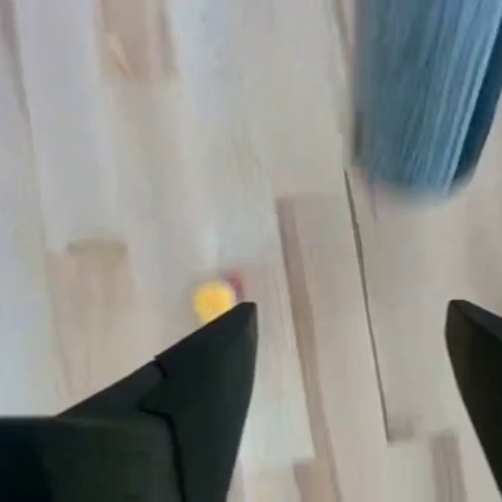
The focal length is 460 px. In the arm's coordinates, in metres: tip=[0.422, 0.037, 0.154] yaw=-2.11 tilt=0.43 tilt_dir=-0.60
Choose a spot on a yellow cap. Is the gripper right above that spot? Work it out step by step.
Yellow cap: pixel (215, 294)
Where the gripper would land: (330, 298)
Offset right in the image ≈ -0.055 m
Offset up in the image ≈ 0.003 m
Image right, in the arm's axes = (cos(yaw), sin(yaw)) = (cos(-2.11), sin(-2.11)) = (-0.513, -0.858)
Image up, in the arm's axes = (-sin(yaw), cos(yaw)) = (0.858, -0.513)
Move = offset right × image right + offset up × image up = -0.055 × (-0.513, -0.858) + 0.003 × (0.858, -0.513) = (0.031, 0.046) m
Goal = tip + move = (0.422, 0.037) + (0.031, 0.046) = (0.453, 0.083) m
Length of the move = √(0.031² + 0.046²) = 0.055 m
Lined up (within 0.02 m)? 0.055 ≥ 0.02, so no
